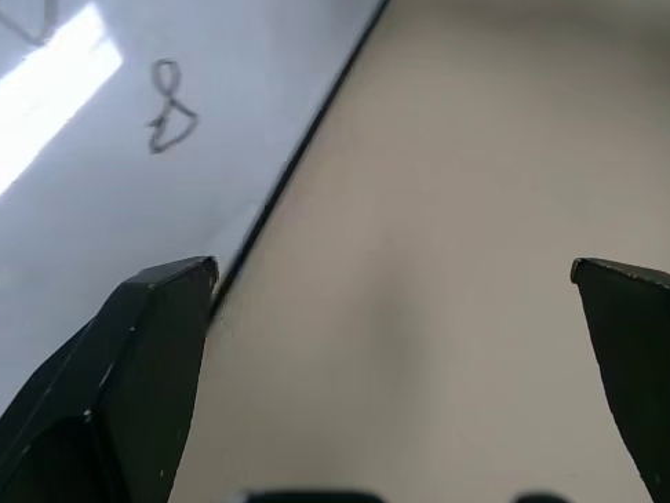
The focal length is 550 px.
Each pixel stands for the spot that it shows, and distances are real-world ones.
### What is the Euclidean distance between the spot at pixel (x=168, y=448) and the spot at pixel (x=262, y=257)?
About 11.9 centimeters, straight-line.

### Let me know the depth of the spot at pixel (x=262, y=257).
About 19.5 centimeters from the camera.

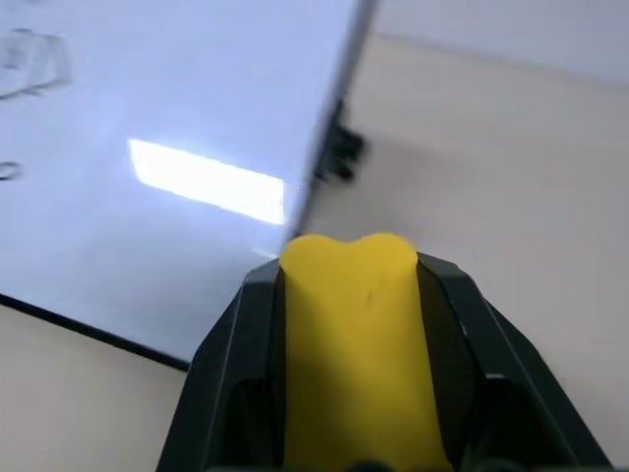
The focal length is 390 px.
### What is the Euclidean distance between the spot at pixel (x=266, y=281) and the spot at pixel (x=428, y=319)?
About 3.5 centimeters, straight-line.

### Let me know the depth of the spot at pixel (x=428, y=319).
About 8.1 centimeters from the camera.

